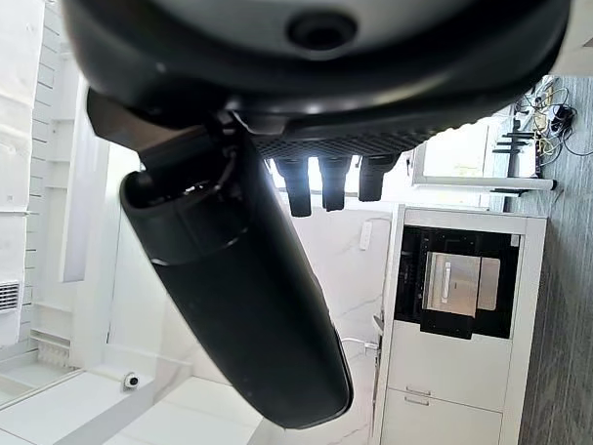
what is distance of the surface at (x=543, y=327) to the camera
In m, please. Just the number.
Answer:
1.43
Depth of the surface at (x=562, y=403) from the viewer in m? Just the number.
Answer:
1.22
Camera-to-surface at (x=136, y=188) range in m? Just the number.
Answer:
0.06
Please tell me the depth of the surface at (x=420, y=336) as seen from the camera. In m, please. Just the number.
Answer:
1.66
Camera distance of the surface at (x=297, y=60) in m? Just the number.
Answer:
0.05
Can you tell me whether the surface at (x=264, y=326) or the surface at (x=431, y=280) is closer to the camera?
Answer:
surface at (x=264, y=326)
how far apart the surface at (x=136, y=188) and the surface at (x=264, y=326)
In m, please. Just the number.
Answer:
0.04
